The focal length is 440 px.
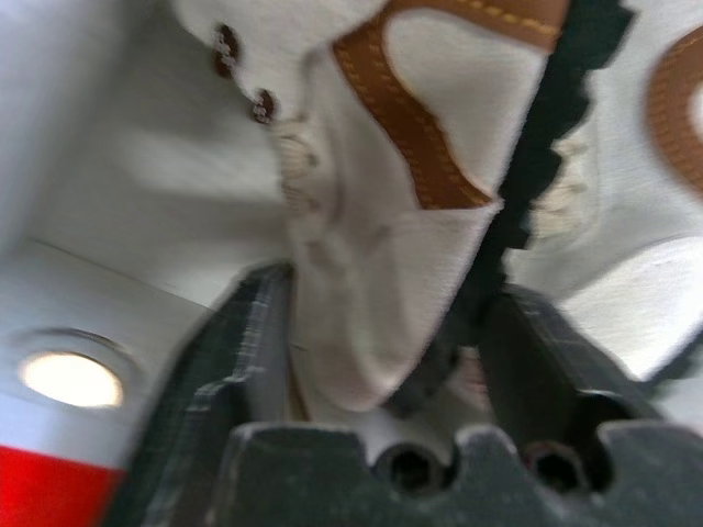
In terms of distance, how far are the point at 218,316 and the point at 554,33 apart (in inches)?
2.71

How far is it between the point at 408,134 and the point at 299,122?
0.090ft

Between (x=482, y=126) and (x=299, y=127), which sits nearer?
(x=482, y=126)

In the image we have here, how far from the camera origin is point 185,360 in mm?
68

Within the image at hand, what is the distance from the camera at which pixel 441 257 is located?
0.08 meters

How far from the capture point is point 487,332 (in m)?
0.09

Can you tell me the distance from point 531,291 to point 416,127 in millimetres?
40

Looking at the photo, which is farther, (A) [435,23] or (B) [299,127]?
(B) [299,127]

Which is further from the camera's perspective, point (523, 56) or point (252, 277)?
point (252, 277)

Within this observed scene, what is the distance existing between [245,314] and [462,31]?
0.06 metres

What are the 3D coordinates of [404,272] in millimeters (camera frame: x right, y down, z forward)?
(11, 2, 81)

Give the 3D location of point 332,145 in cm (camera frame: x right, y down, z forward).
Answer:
(-0.3, -2.5, 9.1)

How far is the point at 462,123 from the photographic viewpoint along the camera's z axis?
69 millimetres

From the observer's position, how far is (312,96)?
0.287 ft

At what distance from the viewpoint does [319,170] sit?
95 mm

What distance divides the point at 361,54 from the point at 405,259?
3.7 centimetres

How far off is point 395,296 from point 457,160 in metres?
0.03

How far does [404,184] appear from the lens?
0.257 ft

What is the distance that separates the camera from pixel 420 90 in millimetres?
71

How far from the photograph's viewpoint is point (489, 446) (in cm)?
6.2

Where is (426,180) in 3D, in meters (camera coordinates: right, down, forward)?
(0.014, -0.014, 0.075)
